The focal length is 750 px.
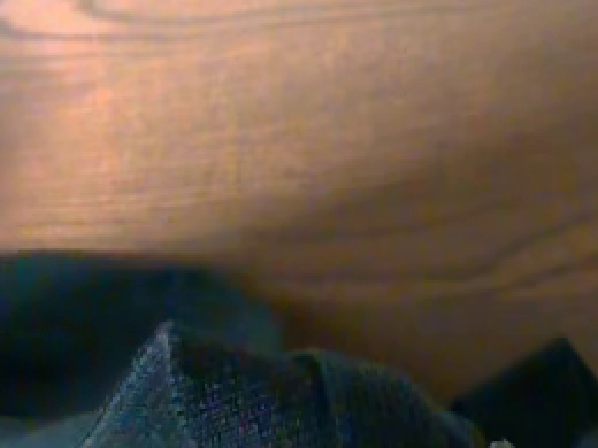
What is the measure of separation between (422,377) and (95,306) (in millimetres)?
226

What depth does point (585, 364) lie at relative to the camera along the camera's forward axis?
400 millimetres

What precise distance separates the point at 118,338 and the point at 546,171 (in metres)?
0.30

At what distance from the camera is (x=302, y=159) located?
1.662 feet

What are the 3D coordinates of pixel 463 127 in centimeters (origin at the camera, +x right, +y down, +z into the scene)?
(10.5, -6.2, 46.6)

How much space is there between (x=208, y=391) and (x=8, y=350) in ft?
1.59

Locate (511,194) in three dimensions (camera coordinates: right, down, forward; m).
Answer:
(0.131, -0.019, 0.446)

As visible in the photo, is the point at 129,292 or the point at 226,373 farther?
the point at 129,292

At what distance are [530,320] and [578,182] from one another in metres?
0.09

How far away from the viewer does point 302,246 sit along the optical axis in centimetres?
49.5

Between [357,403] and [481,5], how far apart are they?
1.423ft

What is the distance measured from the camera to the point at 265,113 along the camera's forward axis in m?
0.52

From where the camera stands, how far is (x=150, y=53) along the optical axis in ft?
1.86

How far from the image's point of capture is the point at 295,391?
95 mm

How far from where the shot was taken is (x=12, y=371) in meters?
0.54

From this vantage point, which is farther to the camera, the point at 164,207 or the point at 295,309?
the point at 164,207

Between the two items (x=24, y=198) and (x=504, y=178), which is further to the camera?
(x=24, y=198)

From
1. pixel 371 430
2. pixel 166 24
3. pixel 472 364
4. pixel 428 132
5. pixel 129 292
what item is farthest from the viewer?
pixel 166 24

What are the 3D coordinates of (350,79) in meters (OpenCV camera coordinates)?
(0.036, -0.097, 0.503)

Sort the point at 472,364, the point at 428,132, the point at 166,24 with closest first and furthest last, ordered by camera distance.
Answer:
the point at 472,364
the point at 428,132
the point at 166,24

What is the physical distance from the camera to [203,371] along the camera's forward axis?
101mm

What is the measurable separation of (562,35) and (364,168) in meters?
0.15

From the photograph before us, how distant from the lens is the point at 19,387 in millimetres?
538
